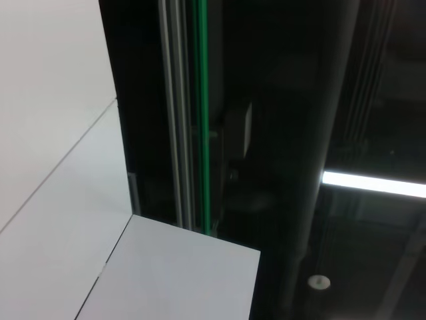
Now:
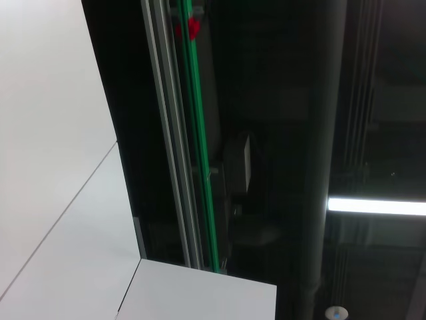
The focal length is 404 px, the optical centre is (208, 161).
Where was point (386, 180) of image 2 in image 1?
[383, 158]
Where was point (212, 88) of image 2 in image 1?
[219, 49]
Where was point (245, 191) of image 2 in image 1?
[243, 156]
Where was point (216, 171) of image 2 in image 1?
[216, 135]
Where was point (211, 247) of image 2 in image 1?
[203, 209]
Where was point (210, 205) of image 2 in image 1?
[206, 168]
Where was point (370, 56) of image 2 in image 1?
[384, 31]
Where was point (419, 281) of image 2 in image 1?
[402, 259]
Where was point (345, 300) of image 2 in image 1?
[329, 270]
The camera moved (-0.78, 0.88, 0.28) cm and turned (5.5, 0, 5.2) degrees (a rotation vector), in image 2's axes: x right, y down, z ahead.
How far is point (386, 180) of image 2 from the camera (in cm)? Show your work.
In image 1: (383, 158)
Lens distortion: small
Corrected for the turn = (383, 158) rotated by (-5.5, 0, -5.2) degrees = (384, 181)
Disparity in x = 384 − 386 = -2 px, too small to triangulate
Estimated depth ≈ 250.6 cm
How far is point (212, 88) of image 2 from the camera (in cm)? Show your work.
In image 1: (219, 49)
Lens distortion: small
Corrected for the turn = (219, 49) rotated by (-5.5, 0, -5.2) degrees = (211, 89)
Disparity in x = 211 − 212 = -1 px, too small to triangulate
Estimated depth ≈ 225.7 cm
